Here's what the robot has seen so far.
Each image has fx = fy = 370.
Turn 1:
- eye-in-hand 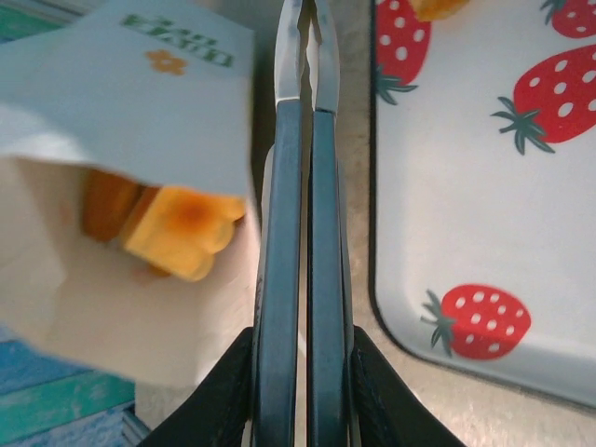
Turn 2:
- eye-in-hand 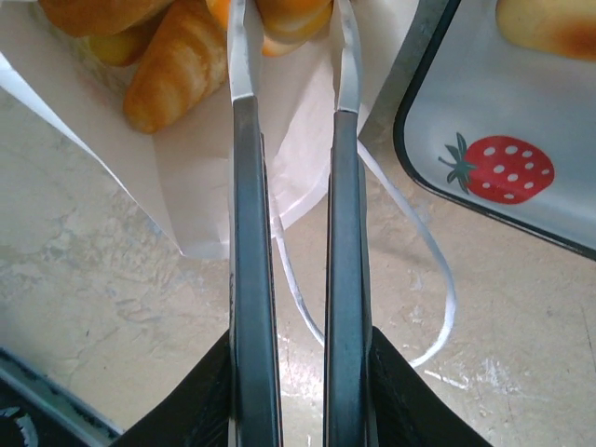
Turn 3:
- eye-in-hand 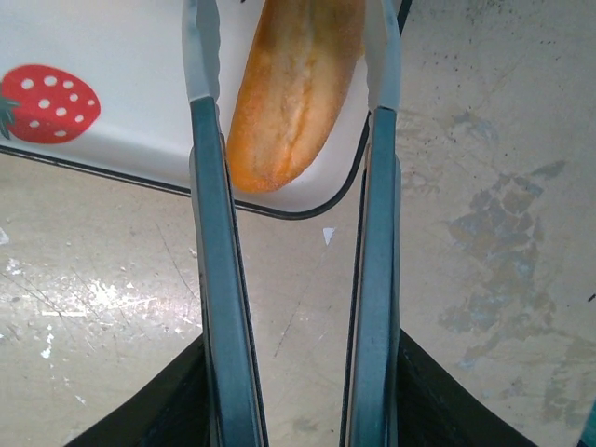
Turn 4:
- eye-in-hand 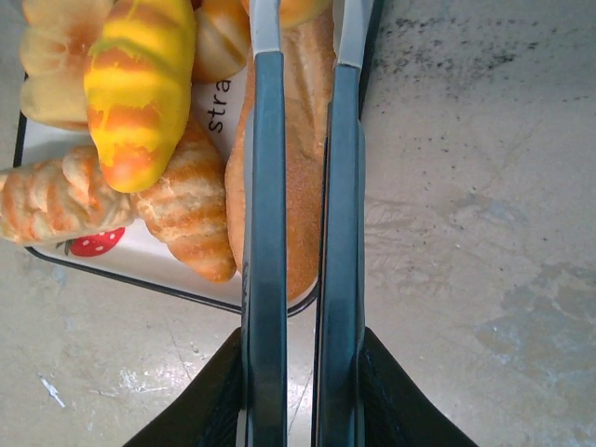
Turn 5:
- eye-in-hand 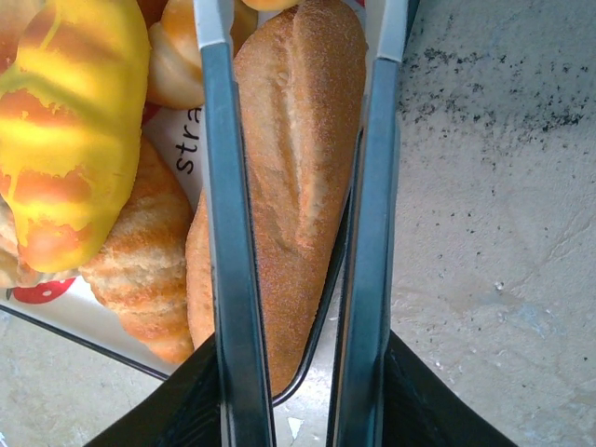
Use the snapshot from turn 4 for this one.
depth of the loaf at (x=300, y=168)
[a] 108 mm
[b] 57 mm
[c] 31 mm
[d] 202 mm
d
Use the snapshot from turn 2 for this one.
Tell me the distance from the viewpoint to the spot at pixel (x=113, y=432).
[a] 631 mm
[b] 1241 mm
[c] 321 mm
c
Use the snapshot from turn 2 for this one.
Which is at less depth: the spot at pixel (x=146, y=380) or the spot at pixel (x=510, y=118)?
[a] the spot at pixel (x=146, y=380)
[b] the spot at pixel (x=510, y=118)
b
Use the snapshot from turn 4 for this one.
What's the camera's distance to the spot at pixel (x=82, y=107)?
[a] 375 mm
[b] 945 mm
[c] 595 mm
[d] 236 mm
d
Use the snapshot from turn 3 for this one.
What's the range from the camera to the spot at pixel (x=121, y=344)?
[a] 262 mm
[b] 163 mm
a
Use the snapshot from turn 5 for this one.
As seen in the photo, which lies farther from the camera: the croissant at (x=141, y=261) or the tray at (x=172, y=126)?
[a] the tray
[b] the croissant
a
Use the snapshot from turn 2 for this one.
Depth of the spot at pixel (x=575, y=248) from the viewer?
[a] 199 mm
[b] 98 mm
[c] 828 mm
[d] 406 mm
a
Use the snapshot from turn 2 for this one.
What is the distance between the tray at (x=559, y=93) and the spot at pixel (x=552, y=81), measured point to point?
9 mm
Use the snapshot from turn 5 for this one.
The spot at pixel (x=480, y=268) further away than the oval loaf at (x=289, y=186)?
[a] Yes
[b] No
a
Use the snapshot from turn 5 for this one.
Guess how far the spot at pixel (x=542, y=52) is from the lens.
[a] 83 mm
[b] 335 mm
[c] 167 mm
c
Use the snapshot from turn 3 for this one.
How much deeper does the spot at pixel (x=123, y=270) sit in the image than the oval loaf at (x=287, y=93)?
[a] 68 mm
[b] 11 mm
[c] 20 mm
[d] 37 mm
a
